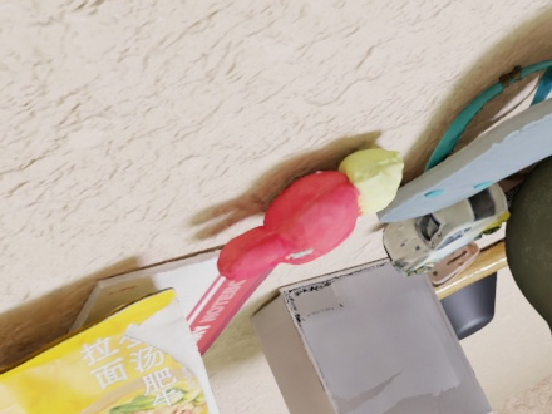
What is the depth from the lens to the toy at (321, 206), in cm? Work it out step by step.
Edge pixels: (226, 279), (396, 152)
True size parallel to the image plane ≈ 13.3 cm
Size in pixels = √((396 − 226)² + (279 − 152)²) = 212 px
Focal length ≈ 1150 px
Distance = focal length × true size ÷ size in pixels = 1150 × 13.3 ÷ 212 = 72.1 cm
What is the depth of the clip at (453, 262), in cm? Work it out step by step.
Edge pixels: (430, 281), (478, 247)
True size parallel to the image plane ≈ 5.6 cm
Size in pixels = √((478 − 430)² + (281 − 247)²) = 59 px
Distance = focal length × true size ÷ size in pixels = 1150 × 5.6 ÷ 59 = 109.2 cm
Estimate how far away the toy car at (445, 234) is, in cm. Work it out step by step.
Edge pixels: (386, 254), (507, 209)
True size parallel to the image plane ≈ 10.1 cm
Size in pixels = √((507 − 386)² + (254 − 209)²) = 129 px
Distance = focal length × true size ÷ size in pixels = 1150 × 10.1 ÷ 129 = 90.0 cm
